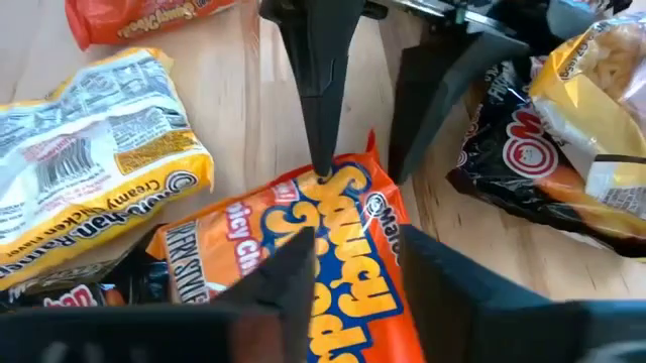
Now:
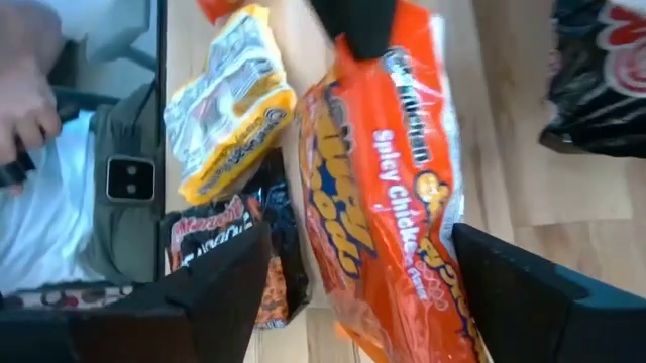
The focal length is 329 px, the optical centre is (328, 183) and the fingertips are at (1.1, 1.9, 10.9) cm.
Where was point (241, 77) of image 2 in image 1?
[138, 123]
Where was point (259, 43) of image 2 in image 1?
[168, 92]
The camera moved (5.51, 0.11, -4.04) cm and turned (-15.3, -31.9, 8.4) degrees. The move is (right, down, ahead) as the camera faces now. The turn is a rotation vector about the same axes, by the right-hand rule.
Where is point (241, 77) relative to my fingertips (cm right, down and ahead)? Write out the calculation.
In image 1: (138, 123)
Lens distortion: small
With the camera's turn undone = (138, 123) rotated by (15.3, 31.9, -8.4) degrees = (321, 54)
Disparity in x = 321 − 241 = 80 px
Pixels from centre = 321 − 328 = -7 px
Depth = (focal length × move right − pixels from centre × move ahead) ÷ disparity = (329 × 5.51 − (-7) × (-4.04)) ÷ 80 = (1812.79 − 28.28) ÷ 80 = 1784.51 ÷ 80 = 22.3 cm
Right of the camera = (x − centre x) × depth ÷ focal length = (241 − 328) × 22.3 ÷ 329 = -5.9 cm
Down from the camera = (y − centre y) × depth ÷ focal length = (77 − 183) × 22.3 ÷ 329 = -7.2 cm
From the fingertips = (right, down, depth) − fingertips = (-5.9, -7.2, 22.3) − (1.1, 1.9, 10.9) = (-7.0, -9.1, 11.4) cm
Between the fingers? no
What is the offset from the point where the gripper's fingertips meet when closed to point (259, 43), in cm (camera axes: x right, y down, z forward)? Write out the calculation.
In image 1: (168, 92)
Lens distortion: small
With the camera's turn undone = (168, 92) rotated by (15.3, 31.9, -8.4) degrees = (339, 15)
Disparity in x = 339 − 259 = 80 px
Pixels from centre = 339 − 328 = 11 px
Depth = (focal length × move right − pixels from centre × move ahead) ÷ disparity = (329 × 5.51 − 11 × (-4.04)) ÷ 80 = (1812.79 − (-44.44)) ÷ 80 = 1857.23 ÷ 80 = 23.2 cm
Right of the camera = (x − centre x) × depth ÷ focal length = (259 − 328) × 23.2 ÷ 329 = -4.9 cm
Down from the camera = (y − centre y) × depth ÷ focal length = (43 − 183) × 23.2 ÷ 329 = -9.9 cm
From the fingertips = (right, down, depth) − fingertips = (-4.9, -9.9, 23.2) − (1.1, 1.9, 10.9) = (-6.0, -11.8, 12.3) cm
Between the fingers? no
